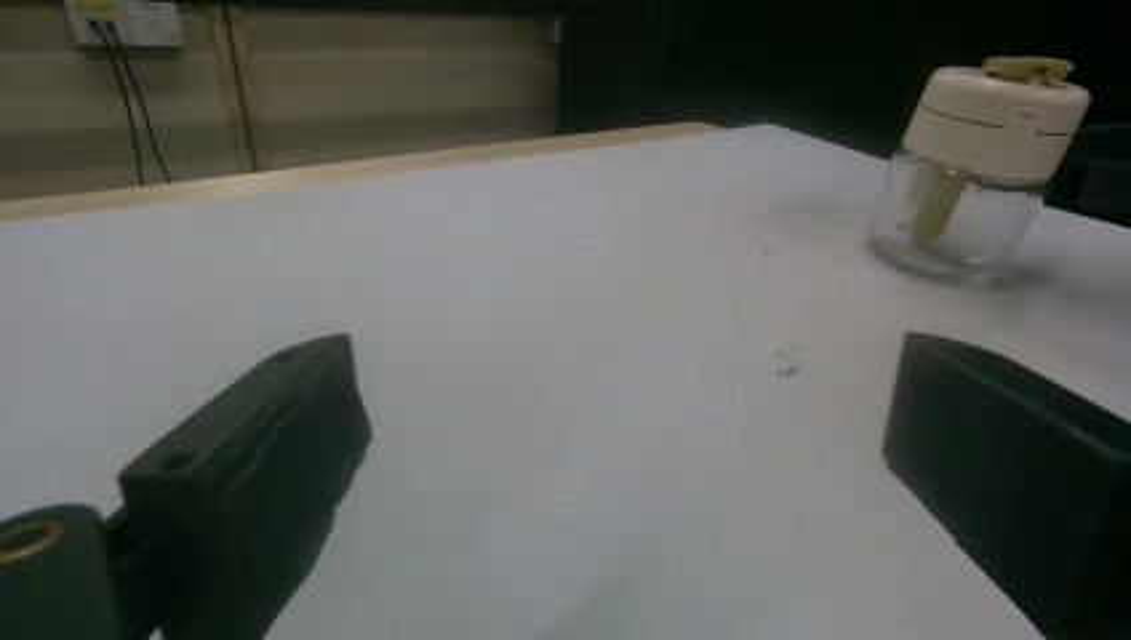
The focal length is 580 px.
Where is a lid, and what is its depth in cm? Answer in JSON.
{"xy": [996, 121], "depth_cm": 30.6}
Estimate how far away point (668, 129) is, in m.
0.712
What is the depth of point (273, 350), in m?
0.237
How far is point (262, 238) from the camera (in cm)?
31.9
